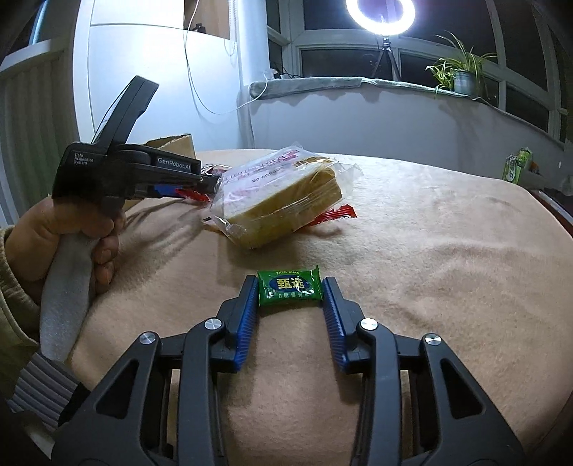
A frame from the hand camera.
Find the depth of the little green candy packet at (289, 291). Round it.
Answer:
Approx. 12 centimetres.
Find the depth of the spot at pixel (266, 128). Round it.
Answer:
Approx. 83 centimetres.
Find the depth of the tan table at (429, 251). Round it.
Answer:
Approx. 15 centimetres.
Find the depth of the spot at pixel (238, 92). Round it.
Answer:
Approx. 75 centimetres.
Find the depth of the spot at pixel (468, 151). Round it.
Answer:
Approx. 59 centimetres.
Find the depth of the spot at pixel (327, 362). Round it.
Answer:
Approx. 9 centimetres.
